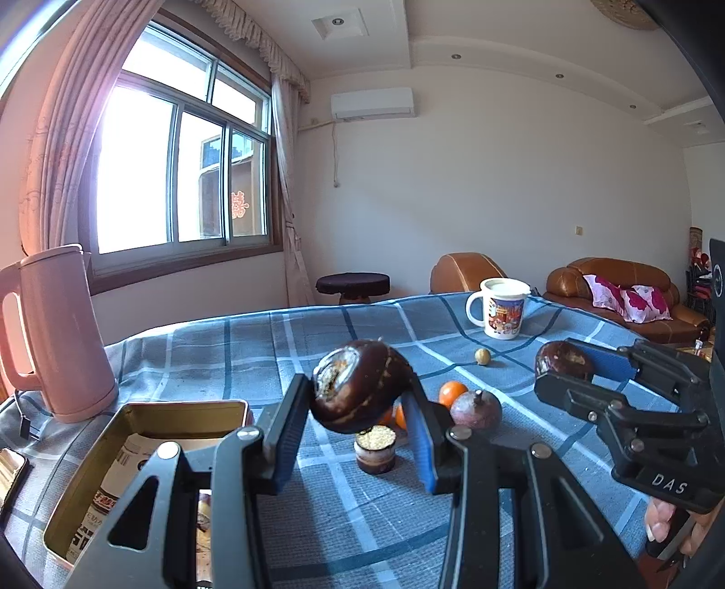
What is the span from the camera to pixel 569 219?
6.744 ft

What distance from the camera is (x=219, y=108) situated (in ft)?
4.398

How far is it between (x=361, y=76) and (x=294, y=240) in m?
1.907

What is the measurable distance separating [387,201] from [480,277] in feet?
4.614

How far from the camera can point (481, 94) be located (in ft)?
6.281

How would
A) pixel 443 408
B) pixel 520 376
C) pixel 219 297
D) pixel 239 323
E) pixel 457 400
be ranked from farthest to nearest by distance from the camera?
pixel 219 297, pixel 239 323, pixel 520 376, pixel 457 400, pixel 443 408

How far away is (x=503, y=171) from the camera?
2.109 meters

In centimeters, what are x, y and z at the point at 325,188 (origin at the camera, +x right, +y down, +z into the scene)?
(-28.2, -117.6, 249.6)

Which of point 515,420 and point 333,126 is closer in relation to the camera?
point 515,420

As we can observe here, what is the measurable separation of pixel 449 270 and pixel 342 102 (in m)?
1.967

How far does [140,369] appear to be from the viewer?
338 mm

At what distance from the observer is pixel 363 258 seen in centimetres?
260.7

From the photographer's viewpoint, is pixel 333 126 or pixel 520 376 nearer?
pixel 520 376

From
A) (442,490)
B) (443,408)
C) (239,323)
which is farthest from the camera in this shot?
(239,323)

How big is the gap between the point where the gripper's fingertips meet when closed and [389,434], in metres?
0.112

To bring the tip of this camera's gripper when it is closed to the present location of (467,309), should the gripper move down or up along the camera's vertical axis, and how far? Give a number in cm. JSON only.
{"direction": "up", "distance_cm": 3.7}

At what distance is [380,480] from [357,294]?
199.8 centimetres

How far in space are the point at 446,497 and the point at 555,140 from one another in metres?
3.213

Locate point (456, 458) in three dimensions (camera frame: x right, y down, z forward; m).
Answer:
(0.030, 0.044, 0.070)

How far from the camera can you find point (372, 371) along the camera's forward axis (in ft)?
0.329

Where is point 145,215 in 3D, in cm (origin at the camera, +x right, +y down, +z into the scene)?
(-106.3, -48.2, 105.2)

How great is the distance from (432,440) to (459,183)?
104.63 inches

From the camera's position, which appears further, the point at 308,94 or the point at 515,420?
the point at 308,94

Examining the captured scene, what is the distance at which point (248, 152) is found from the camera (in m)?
1.944

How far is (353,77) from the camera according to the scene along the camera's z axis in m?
2.111

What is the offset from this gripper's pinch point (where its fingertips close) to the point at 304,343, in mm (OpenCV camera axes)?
(-79, 18, 303)

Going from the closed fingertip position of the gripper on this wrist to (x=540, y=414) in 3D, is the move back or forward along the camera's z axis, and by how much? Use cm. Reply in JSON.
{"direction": "forward", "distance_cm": 10.8}
